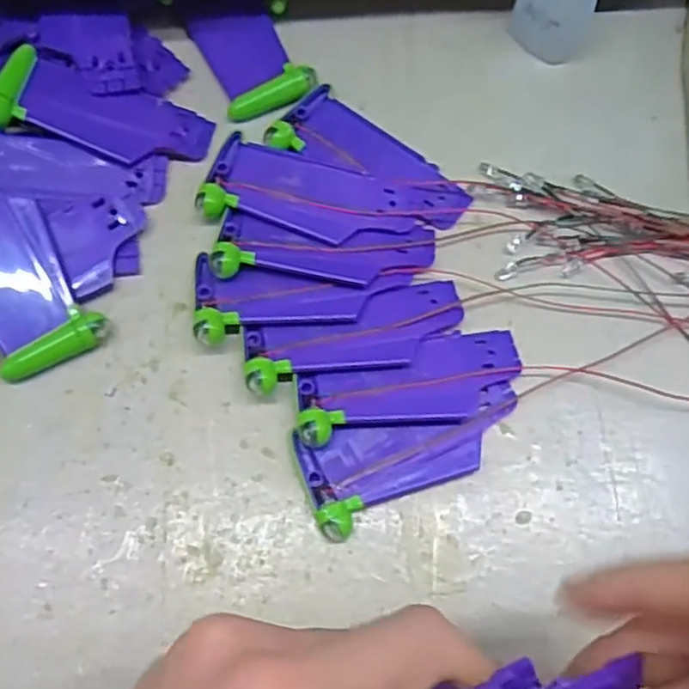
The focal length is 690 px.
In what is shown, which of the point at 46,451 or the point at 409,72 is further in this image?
the point at 409,72

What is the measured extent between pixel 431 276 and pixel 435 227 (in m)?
0.024

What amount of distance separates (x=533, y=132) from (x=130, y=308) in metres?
0.200

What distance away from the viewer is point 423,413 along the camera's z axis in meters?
0.269

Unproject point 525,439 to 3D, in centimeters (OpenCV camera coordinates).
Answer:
(7.1, 3.8, 27.2)

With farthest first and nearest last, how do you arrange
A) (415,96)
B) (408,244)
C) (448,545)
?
(415,96) > (408,244) > (448,545)

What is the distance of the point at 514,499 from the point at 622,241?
0.123 metres

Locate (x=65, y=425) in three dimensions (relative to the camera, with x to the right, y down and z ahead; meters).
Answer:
(-0.108, 0.032, 0.268)

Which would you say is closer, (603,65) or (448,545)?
(448,545)

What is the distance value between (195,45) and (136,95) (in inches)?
1.78

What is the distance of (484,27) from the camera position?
1.127 feet

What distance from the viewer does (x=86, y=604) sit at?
24.6 centimetres

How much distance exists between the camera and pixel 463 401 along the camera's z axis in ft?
0.889

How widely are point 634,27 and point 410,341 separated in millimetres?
207

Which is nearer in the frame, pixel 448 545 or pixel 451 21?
pixel 448 545

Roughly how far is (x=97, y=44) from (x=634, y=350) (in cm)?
26.7

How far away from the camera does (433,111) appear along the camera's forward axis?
0.325 metres

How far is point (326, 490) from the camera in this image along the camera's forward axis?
258 mm

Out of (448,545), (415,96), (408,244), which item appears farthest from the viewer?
(415,96)

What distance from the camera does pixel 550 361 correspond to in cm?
28.0

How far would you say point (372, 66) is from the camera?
0.330 m

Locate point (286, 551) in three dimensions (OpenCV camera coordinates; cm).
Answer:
(-2.2, 7.7, 25.6)

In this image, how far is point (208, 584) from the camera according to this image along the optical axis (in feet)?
0.820
